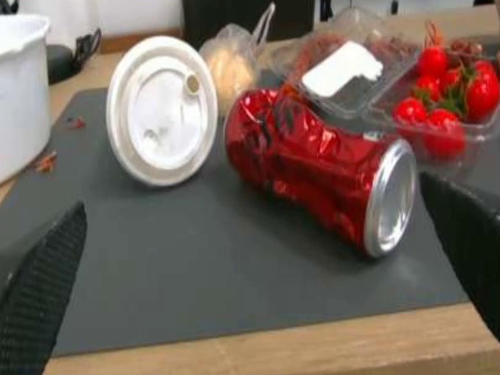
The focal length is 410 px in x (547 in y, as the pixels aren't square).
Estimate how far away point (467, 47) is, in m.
0.48
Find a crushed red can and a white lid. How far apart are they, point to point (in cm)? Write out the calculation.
Crushed red can: pixel (354, 180), depth ≈ 22.9 cm
White lid: pixel (160, 95), depth ≈ 31.4 cm
Offset in the image plane ≈ 12.9 cm
Depth offset = 31.4 - 22.9 = 8.5 cm
Straight-line distance = √(offset in the image plane² + depth offset²) = √(12.9² + 8.5²) = 15.4 cm
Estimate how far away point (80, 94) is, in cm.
55.6
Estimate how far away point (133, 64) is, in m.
0.31
